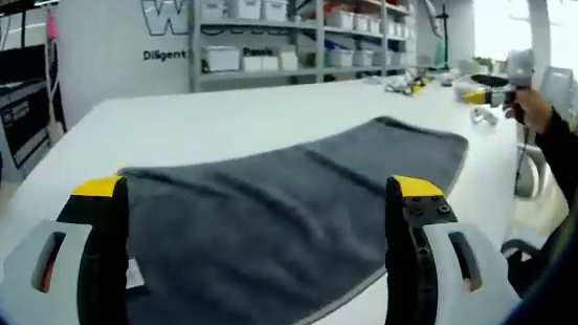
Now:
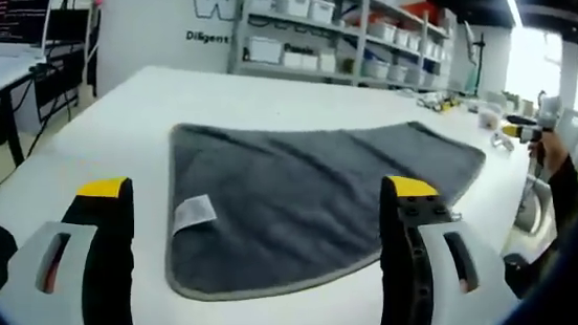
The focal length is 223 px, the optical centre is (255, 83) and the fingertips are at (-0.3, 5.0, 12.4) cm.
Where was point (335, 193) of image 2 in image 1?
[288, 235]
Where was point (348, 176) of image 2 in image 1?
[302, 211]
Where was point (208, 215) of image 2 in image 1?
[137, 281]
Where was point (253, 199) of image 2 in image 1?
[192, 256]
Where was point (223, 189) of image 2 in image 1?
[160, 246]
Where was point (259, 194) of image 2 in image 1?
[200, 248]
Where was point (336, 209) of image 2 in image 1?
[288, 255]
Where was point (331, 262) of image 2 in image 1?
[277, 320]
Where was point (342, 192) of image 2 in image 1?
[296, 233]
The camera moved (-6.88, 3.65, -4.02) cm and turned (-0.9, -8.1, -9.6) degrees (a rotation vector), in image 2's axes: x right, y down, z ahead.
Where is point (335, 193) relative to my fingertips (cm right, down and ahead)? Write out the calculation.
Same point in image 1: (288, 235)
Lens distortion: too large to triangulate
Depth ≈ 25.7 cm
Right of the camera ≈ 10.6 cm
Down from the camera ≈ 14.6 cm
Offset = (right, down, depth) - fingertips = (10.6, 14.6, 25.7) - (-0.3, 5.0, 12.4) = (10.9, 9.6, 13.3) cm
Between the fingers? no
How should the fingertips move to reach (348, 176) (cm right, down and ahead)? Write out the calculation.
Same point in image 1: (302, 211)
Lens distortion: too large to triangulate
Depth ≈ 30.0 cm
Right of the camera ≈ 14.2 cm
Down from the camera ≈ 14.3 cm
Offset = (right, down, depth) - fingertips = (14.2, 14.3, 30.0) - (-0.3, 5.0, 12.4) = (14.5, 9.3, 17.6) cm
Between the fingers? no
